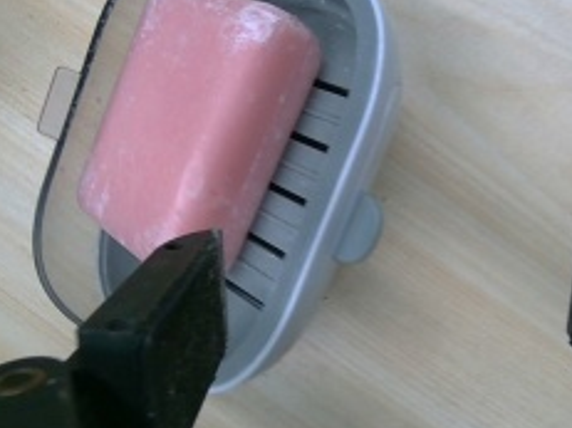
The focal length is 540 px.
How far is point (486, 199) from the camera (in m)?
0.194
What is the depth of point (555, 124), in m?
0.189
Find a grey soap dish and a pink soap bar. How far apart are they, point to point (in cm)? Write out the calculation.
Grey soap dish: at (320, 218), depth ≈ 15.4 cm
Pink soap bar: at (224, 53), depth ≈ 15.0 cm
Difference across the image ≈ 5.3 cm
Depth difference = 15.4 - 15.0 = 0.4 cm
Distance = √(difference across the image² + depth difference²) = √(5.3² + 0.4²) = 5.3 cm
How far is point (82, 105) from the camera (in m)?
0.204
